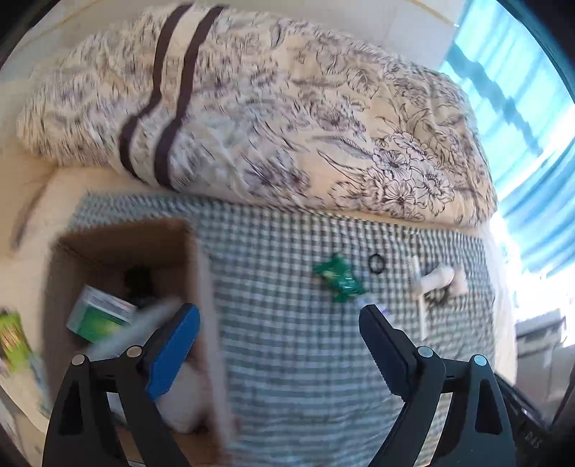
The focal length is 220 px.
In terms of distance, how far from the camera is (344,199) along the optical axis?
0.38 metres

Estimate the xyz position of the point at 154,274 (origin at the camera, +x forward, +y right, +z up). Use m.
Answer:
(0.305, -0.203, -0.052)

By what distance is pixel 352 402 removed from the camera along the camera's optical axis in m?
0.28

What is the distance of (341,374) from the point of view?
0.979ft

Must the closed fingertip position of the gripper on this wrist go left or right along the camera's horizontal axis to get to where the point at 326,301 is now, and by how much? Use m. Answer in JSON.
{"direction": "right", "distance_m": 0.070}

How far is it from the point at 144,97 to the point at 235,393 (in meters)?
0.59

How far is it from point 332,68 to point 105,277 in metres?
0.65

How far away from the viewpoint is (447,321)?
33.4 cm

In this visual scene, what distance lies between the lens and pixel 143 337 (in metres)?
0.21

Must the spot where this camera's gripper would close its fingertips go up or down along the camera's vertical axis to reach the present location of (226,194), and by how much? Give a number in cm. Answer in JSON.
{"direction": "up", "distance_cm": 12.0}

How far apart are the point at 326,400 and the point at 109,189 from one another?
1.913 feet

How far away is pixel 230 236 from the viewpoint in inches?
14.79

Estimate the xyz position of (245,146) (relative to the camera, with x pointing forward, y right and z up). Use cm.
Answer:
(36.4, -6.7, 16.9)

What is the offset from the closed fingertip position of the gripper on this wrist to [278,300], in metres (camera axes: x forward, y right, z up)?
(0.211, -0.008, -0.059)

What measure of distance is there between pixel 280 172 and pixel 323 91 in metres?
0.24

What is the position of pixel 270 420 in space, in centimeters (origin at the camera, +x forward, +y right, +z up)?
(25.4, -2.0, -27.1)

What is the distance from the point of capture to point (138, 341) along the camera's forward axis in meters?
0.20

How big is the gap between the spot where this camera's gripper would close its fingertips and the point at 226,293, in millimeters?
227

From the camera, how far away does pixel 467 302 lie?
35.6cm

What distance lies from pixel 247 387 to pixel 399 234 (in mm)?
389

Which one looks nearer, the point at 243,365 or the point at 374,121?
the point at 243,365

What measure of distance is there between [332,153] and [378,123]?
0.505 ft

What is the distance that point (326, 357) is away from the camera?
1.016 ft
